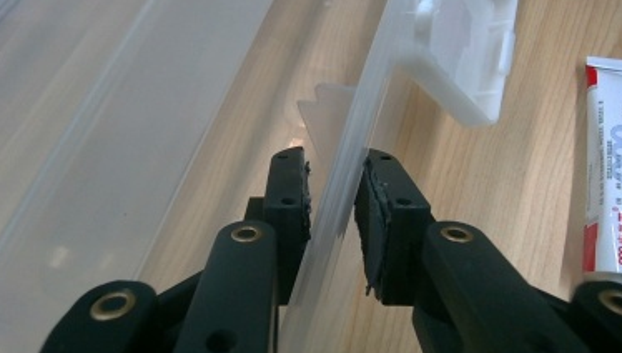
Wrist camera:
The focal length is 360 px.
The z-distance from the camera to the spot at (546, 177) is 17.2 centimetres.
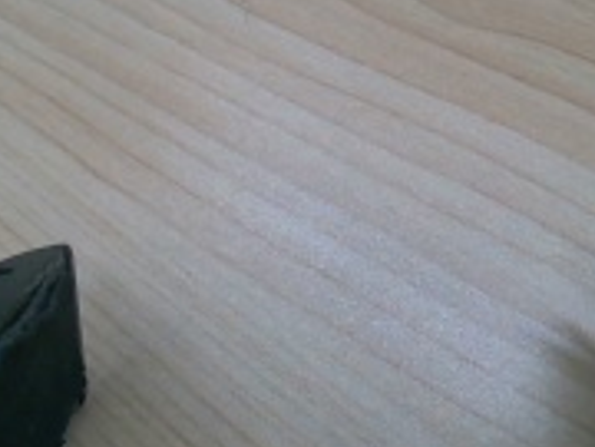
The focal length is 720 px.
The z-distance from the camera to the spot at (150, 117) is 12.7 centimetres.
